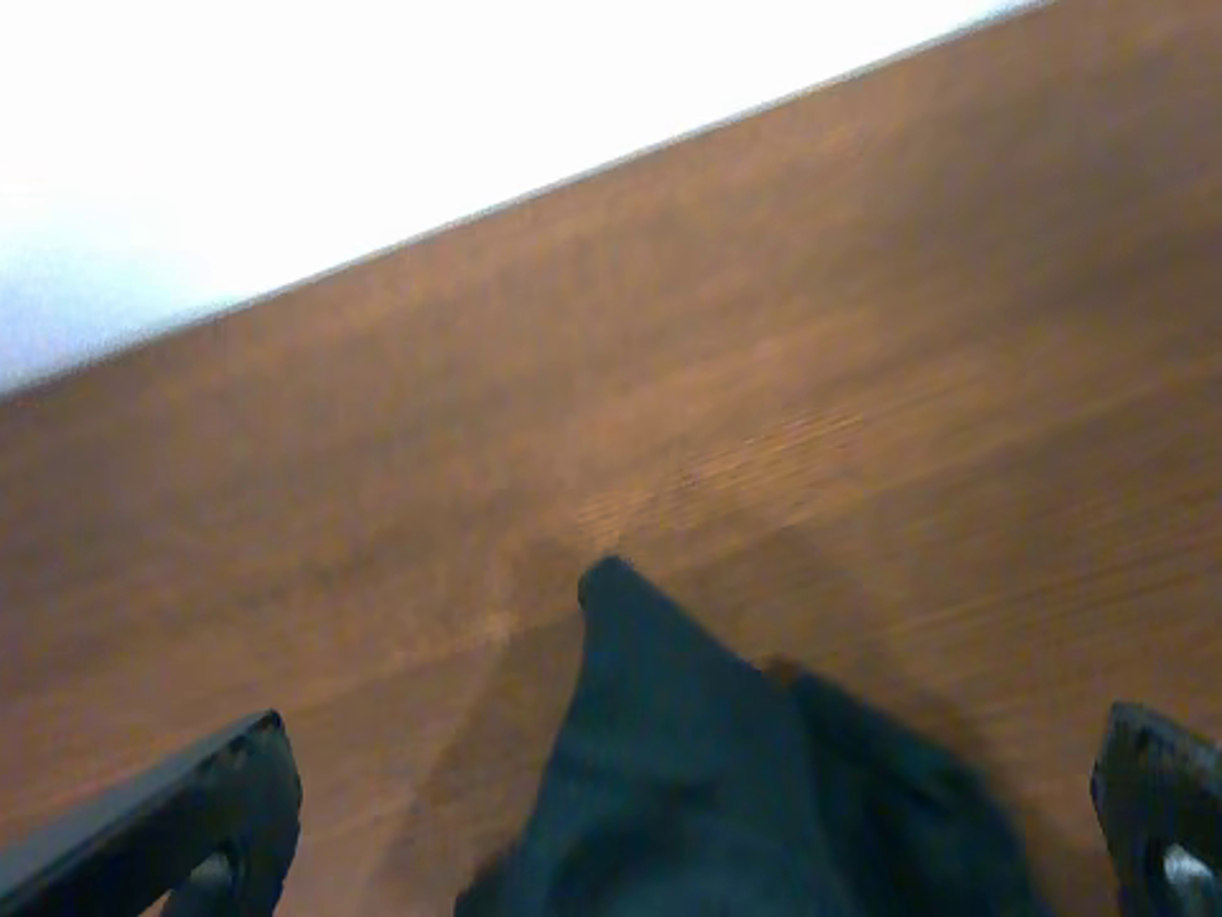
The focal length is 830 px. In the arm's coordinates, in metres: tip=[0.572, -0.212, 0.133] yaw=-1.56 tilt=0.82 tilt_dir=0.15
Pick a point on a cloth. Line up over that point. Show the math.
Cloth: at (742, 798)
Going straight down, the gripper lands at: (770, 762)
Offset right in the picture ≈ -0.007 m
Offset up in the picture ≈ -0.008 m
Picture right, in the arm's axes = (cos(yaw), sin(yaw)) = (cos(-1.56), sin(-1.56)) = (0.011, -1.000)
Picture up, in the arm's axes = (-sin(yaw), cos(yaw)) = (1.000, 0.011)
Move = offset right · picture right + offset up · picture up = -0.007 · (0.011, -1.000) + (-0.008) · (1.000, 0.011) = (-0.008, 0.007) m
Goal = tip + move = (0.572, -0.212) + (-0.008, 0.007) = (0.564, -0.205) m
Length of the move = √((-0.008)² + 0.007²) = 0.011 m
Already lined up (within 0.02 m)? 0.011 < 0.02, so yes
